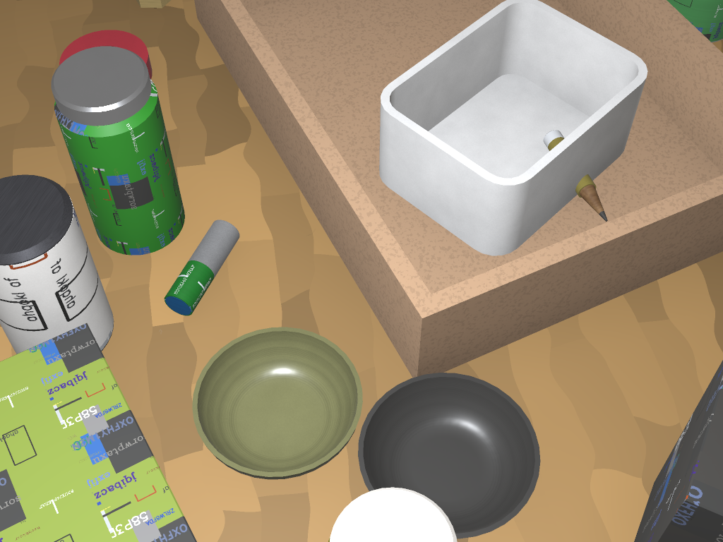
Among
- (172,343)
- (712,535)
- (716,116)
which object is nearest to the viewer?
(712,535)

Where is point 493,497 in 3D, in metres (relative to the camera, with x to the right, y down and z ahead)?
(0.077, 0.132, 0.572)

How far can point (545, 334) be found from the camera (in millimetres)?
647

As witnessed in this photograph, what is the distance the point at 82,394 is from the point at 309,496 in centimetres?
14.5

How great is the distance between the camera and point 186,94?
0.78 m

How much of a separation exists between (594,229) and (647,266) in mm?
69

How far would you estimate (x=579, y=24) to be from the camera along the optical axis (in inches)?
28.21

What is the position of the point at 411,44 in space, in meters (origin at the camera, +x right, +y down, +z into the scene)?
(0.041, -0.188, 0.814)

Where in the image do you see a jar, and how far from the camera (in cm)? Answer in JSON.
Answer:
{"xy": [119, 148], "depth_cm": 59.6}

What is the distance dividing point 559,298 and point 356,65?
0.935 ft

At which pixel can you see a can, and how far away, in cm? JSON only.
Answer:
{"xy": [46, 267], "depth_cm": 54.8}

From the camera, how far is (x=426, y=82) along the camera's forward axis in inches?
27.70

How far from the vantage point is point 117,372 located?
63.0cm

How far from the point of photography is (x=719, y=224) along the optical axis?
0.65 metres

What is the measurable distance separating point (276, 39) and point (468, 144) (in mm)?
196

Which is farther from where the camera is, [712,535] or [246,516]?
[246,516]

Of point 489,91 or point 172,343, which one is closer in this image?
point 172,343

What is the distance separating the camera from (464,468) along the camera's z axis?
585 mm

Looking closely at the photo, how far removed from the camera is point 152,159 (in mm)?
620
